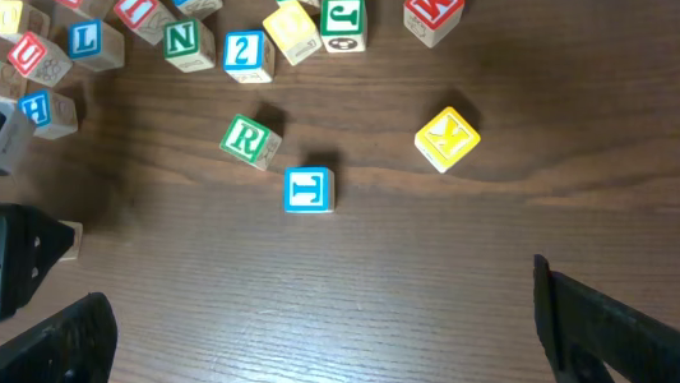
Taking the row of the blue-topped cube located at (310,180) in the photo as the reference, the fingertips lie below it.
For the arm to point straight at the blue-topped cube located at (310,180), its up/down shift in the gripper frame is 2.1 inches down.
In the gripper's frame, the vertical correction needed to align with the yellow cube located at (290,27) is 1.5 inches up.
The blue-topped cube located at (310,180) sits 11.1 inches from the camera.
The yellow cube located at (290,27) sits 11.8 inches from the camera.
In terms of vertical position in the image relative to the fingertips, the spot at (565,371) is further down.
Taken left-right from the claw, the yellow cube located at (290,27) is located 0.7 inches to the left.
